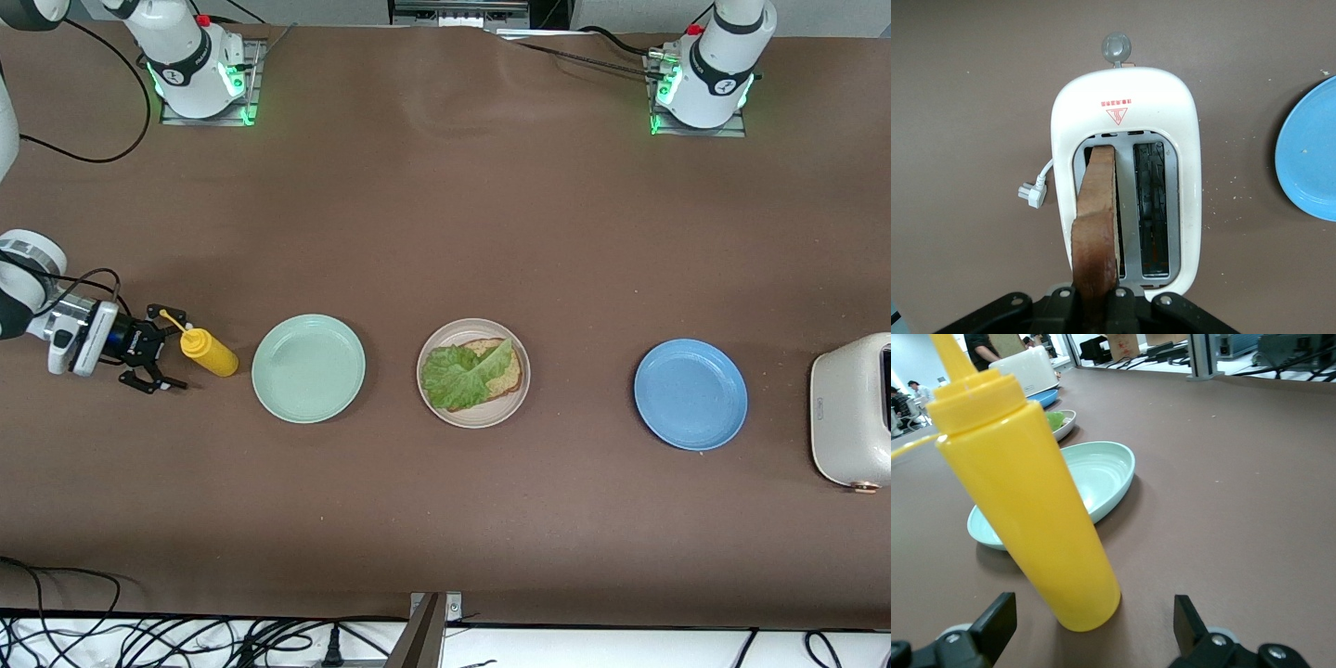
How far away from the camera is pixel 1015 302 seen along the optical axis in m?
0.108

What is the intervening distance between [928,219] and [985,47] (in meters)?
0.293

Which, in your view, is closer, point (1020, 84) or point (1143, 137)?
point (1143, 137)

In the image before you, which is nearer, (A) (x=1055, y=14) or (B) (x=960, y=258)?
(A) (x=1055, y=14)

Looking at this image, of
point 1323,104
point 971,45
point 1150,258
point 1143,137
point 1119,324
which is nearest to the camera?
point 1119,324

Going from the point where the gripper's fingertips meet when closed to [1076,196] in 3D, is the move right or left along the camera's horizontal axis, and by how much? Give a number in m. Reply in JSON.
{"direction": "left", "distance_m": 0.025}

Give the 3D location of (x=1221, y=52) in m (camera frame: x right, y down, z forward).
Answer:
(0.135, -0.151, 0.343)

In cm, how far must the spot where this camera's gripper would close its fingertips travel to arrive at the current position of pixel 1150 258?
10.5

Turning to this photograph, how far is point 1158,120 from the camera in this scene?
8.40 inches

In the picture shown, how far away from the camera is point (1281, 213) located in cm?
38.9

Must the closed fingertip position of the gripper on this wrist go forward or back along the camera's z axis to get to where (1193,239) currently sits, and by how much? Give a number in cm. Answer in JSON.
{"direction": "forward", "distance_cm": 7.4}

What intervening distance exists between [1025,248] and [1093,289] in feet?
1.173

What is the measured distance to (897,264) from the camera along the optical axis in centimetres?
47.1

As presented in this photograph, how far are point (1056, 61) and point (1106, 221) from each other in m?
0.301

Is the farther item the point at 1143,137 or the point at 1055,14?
the point at 1055,14

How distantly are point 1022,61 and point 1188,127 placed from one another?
0.266 metres

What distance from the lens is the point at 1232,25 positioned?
334 millimetres

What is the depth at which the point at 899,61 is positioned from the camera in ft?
1.246

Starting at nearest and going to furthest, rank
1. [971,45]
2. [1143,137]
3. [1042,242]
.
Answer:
[1143,137] → [971,45] → [1042,242]

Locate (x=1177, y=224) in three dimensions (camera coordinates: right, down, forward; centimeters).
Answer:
(5.3, 4.8, 23.4)

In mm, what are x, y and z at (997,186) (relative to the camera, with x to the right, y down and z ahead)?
(-185, 25, 416)

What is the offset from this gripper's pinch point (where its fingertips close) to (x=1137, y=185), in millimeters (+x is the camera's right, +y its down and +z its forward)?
(29, -49, 73)

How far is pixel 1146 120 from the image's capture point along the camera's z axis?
21.4 centimetres

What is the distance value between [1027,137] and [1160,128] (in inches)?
9.55

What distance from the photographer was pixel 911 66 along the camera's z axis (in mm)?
381

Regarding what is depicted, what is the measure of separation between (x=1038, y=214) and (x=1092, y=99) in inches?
10.41

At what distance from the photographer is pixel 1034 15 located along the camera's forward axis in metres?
0.351
